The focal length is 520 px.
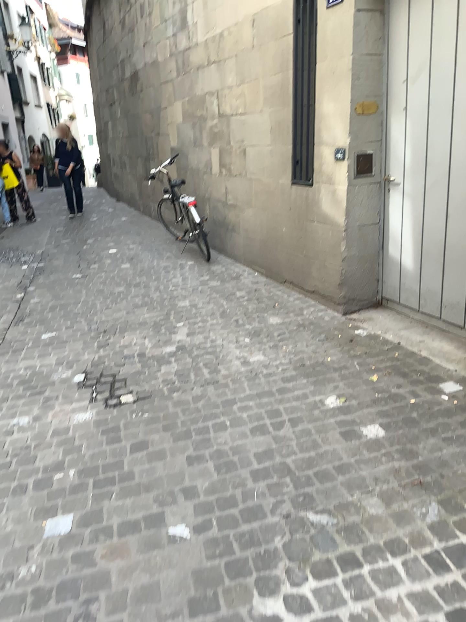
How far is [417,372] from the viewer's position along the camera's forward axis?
9.99ft

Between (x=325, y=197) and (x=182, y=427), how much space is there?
7.21ft

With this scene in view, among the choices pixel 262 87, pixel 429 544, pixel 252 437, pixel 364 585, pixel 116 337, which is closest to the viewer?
pixel 364 585

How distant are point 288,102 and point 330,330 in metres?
1.97

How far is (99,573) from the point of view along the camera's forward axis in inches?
72.6

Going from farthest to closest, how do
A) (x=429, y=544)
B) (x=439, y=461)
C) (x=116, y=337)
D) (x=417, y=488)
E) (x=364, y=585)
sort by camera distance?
(x=116, y=337) > (x=439, y=461) > (x=417, y=488) > (x=429, y=544) > (x=364, y=585)

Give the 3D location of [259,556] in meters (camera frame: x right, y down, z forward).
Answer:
(0.10, 0.91, 1.86)

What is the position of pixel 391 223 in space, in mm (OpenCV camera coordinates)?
(1188, -602, 3857)

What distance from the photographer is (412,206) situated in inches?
141

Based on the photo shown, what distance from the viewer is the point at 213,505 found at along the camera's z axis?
213 centimetres

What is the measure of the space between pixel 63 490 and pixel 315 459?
45.3 inches

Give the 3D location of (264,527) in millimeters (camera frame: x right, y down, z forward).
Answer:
(126, 858, 1987)

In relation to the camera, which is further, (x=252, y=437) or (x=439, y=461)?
(x=252, y=437)

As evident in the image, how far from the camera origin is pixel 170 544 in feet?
6.41

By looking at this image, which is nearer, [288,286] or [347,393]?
[347,393]

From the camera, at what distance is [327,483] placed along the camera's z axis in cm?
219

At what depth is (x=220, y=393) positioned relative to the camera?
3.02m

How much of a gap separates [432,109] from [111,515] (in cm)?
294

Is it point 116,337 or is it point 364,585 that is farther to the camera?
point 116,337

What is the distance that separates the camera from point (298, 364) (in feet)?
10.8

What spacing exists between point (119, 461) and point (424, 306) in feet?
7.75

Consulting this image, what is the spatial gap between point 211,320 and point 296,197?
1.29m

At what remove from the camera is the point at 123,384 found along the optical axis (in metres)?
3.25
